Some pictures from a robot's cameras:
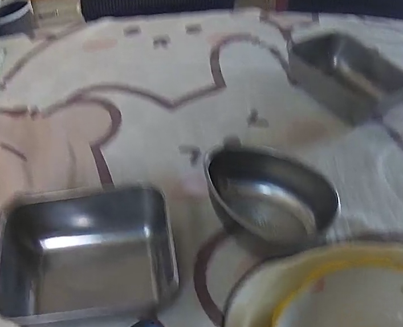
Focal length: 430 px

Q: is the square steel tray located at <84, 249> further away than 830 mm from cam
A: Nope.
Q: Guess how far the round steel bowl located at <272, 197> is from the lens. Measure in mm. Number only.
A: 380
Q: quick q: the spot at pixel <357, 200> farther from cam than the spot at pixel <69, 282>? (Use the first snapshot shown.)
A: Yep.
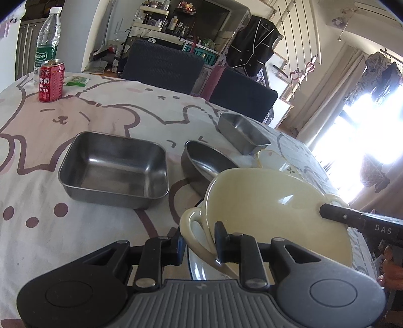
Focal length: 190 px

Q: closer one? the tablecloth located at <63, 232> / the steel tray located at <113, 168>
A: tablecloth
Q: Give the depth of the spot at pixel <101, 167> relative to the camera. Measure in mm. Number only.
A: 260
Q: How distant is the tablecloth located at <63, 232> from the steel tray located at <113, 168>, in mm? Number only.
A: 127
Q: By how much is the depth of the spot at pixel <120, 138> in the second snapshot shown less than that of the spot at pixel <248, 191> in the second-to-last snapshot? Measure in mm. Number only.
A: 126
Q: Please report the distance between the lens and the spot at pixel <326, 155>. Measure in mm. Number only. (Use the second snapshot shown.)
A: 2471
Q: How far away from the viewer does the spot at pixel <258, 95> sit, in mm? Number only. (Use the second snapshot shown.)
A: 1047
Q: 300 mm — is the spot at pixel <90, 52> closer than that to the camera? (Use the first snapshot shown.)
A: Nope.
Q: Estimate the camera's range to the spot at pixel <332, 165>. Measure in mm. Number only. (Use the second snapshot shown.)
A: 2351
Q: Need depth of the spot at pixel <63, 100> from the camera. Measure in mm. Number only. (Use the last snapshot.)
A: 322
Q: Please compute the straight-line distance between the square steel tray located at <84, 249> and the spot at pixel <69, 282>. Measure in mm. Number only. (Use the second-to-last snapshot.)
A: 32
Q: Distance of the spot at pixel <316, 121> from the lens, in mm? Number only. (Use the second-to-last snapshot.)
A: 459
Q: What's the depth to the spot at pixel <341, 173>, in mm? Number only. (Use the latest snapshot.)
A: 2183
